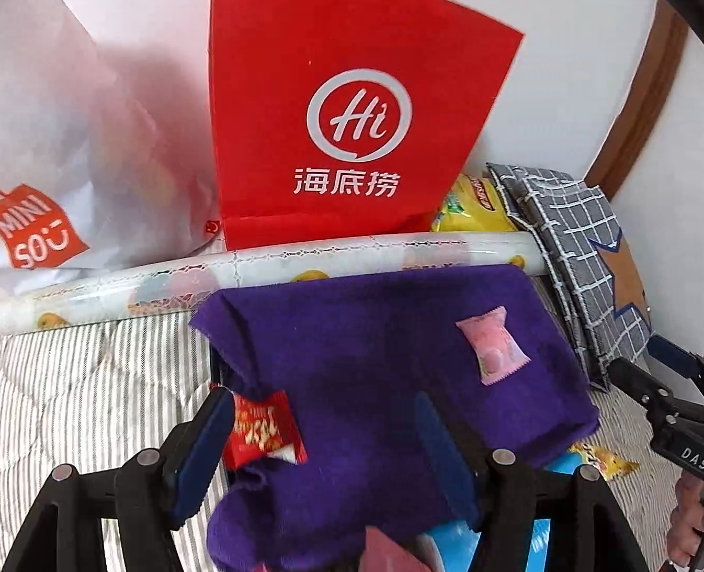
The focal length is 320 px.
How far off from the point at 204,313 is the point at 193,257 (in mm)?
53

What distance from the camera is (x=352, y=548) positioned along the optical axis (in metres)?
0.14

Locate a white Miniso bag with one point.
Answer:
(33, 177)

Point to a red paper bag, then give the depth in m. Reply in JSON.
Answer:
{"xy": [352, 135], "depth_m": 0.240}

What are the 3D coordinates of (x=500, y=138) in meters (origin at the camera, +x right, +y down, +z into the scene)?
(0.227, -0.225, 0.414)

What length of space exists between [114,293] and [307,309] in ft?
0.56

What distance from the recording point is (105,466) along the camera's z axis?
16.2cm

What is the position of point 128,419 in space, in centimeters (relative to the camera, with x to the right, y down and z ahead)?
(-17.5, 10.3, 19.1)

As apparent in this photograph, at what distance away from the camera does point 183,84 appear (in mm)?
236

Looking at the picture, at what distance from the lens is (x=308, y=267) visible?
0.27 m

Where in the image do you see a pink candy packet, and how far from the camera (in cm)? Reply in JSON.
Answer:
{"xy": [492, 344], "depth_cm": 28.0}

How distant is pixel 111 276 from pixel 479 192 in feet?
1.46

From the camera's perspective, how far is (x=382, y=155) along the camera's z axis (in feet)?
0.86

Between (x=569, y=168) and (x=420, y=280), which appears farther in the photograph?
(x=569, y=168)

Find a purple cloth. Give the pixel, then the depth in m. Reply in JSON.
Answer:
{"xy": [384, 365], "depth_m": 0.267}

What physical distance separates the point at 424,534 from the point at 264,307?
0.21 m

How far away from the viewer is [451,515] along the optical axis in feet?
0.53

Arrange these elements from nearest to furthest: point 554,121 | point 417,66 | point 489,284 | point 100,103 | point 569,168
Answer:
point 100,103 < point 417,66 < point 489,284 < point 554,121 < point 569,168

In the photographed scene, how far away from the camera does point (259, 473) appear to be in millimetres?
173

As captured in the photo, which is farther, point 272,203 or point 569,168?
point 569,168

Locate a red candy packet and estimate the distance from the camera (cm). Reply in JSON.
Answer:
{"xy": [262, 428], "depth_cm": 18.1}

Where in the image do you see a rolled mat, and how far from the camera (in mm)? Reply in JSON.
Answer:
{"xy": [279, 271], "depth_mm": 257}

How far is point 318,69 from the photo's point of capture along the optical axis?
7.39 inches
